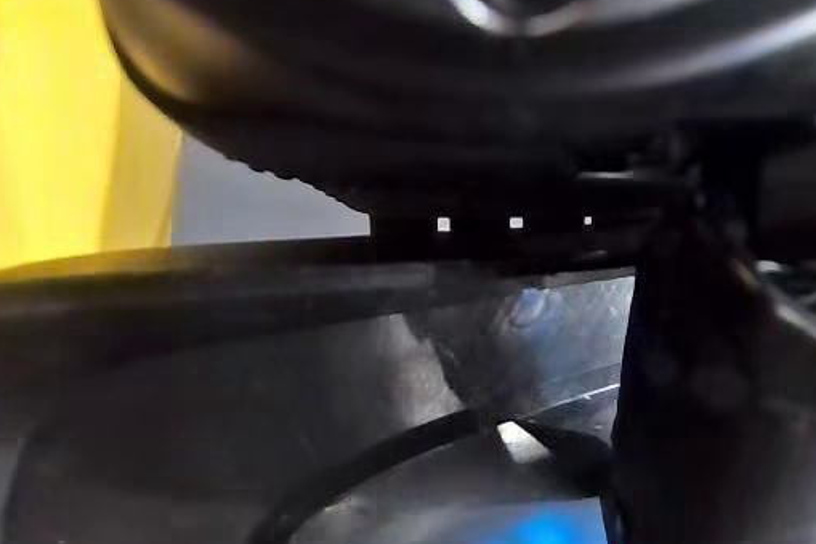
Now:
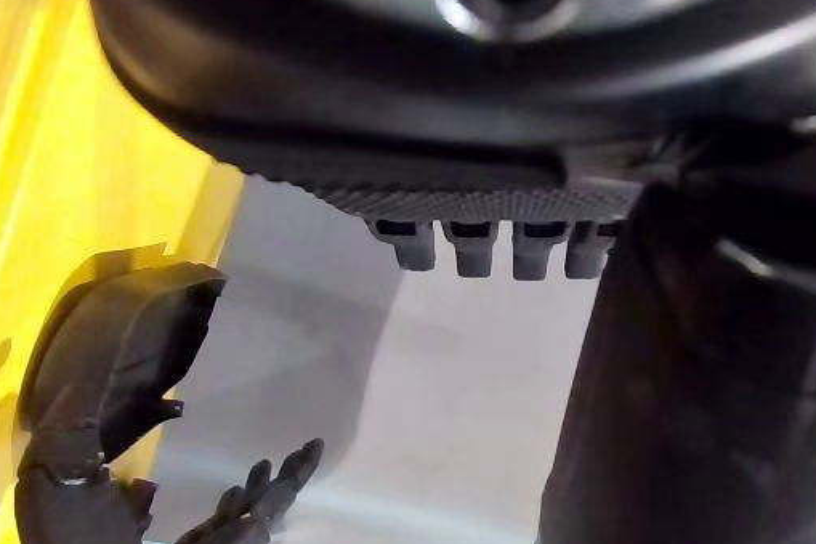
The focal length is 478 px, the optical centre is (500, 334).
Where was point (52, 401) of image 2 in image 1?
out of view
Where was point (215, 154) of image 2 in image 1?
on the gripper
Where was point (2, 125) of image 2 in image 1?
out of view
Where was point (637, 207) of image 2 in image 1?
on the gripper
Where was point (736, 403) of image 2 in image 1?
on the gripper
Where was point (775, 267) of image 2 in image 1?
on the gripper
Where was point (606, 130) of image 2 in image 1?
on the gripper
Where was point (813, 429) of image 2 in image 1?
on the gripper
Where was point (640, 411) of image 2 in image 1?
on the gripper
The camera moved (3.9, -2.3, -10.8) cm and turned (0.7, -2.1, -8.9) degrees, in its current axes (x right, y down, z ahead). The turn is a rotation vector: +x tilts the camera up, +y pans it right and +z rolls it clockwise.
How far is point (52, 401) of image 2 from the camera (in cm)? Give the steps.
Match in image 1: out of view, so can't triangulate
Estimated depth: about 25.1 cm
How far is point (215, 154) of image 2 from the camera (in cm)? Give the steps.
Match in image 1: it moves with the camera, so can't triangulate
Estimated depth: about 6.1 cm
